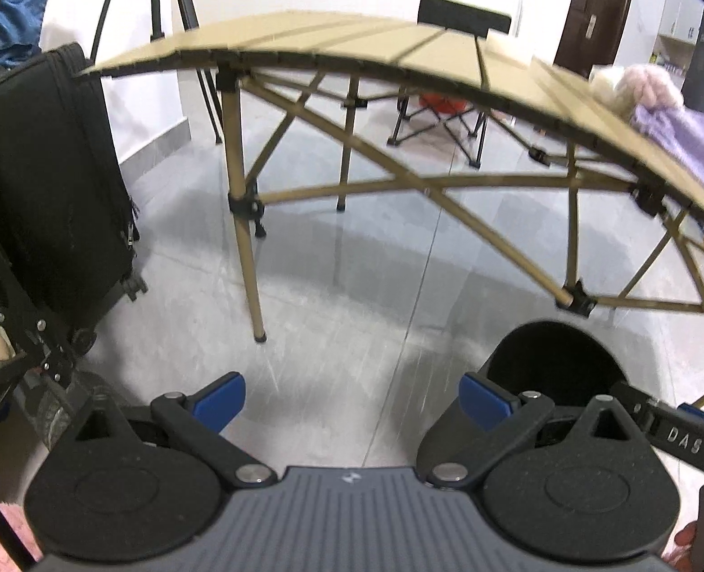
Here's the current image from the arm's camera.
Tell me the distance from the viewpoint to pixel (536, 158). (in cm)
56.6 centimetres
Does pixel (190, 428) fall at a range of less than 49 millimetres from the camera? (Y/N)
N
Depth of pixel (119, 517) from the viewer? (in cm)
3.6 centimetres
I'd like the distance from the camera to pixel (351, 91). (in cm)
60.6 centimetres
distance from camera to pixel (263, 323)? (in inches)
22.4 inches
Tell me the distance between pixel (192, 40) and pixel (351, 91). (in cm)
43.2 centimetres
